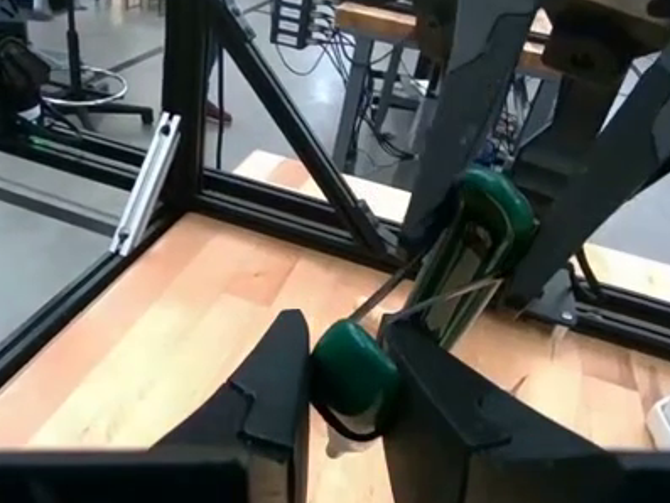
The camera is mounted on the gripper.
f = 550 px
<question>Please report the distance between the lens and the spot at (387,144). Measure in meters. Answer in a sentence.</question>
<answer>The estimated depth of the spot at (387,144) from the camera is 2.660 meters.</answer>
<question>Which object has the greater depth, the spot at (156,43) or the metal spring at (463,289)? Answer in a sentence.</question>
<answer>Checking the spot at (156,43) against the metal spring at (463,289), the farther from the camera turns out to be the spot at (156,43).</answer>
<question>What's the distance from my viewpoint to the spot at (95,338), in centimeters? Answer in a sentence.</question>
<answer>Along the camera's viewing axis, the spot at (95,338) is 42.9 centimeters out.</answer>
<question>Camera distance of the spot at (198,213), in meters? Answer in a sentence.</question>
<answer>The distance between the lens and the spot at (198,213) is 0.601 meters.</answer>
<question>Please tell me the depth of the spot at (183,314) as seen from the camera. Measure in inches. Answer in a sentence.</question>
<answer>Measured from the camera, the spot at (183,314) is 18.5 inches away.</answer>
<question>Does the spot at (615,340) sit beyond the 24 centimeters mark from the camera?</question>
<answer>Yes</answer>
